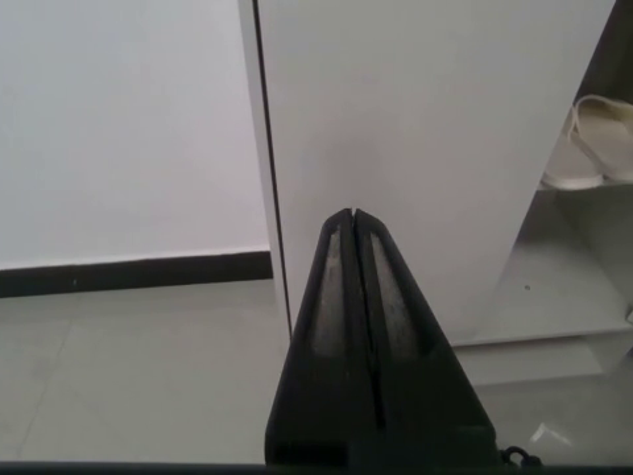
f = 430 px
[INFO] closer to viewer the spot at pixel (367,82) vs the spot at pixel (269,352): The spot at pixel (367,82).
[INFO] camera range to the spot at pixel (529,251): 64.5cm.
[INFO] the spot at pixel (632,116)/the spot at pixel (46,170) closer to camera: The spot at pixel (632,116).
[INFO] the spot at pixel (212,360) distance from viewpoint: 66.3cm.
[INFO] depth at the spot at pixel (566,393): 63.5cm.
